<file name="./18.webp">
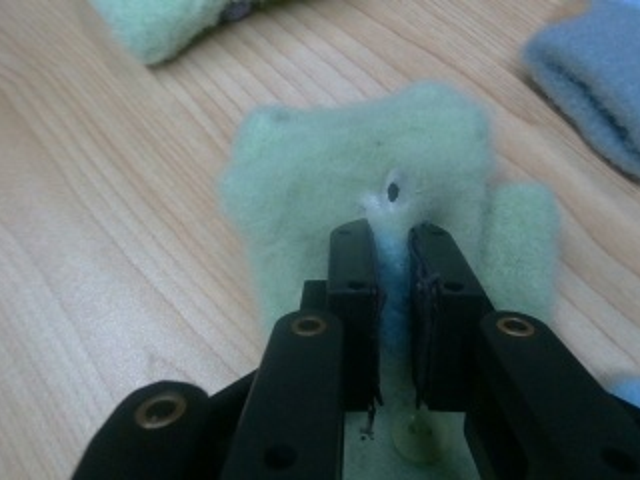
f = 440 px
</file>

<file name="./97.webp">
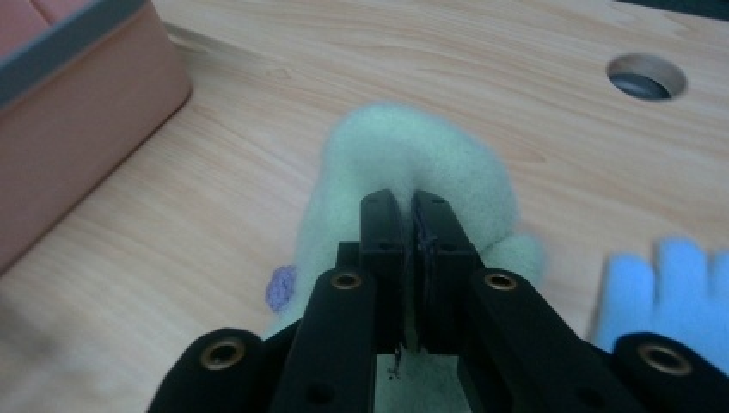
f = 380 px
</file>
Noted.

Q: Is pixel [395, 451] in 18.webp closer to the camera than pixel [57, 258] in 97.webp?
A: yes
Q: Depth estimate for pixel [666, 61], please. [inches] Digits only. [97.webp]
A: 10.5
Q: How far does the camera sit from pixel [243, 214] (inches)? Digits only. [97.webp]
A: 8.8
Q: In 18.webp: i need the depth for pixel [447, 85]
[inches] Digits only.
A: 5.5
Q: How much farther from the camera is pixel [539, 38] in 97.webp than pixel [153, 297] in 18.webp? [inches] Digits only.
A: 6.7
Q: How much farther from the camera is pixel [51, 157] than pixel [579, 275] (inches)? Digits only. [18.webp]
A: 0.9
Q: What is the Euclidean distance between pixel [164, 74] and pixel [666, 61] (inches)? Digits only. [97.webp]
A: 13.9
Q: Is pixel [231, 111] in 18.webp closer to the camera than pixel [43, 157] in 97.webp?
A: yes
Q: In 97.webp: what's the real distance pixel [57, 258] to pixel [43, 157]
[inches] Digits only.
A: 2.3
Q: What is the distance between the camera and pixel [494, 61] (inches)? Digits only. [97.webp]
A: 11.0
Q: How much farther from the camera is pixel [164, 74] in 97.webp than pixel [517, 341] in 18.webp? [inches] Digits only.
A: 7.4
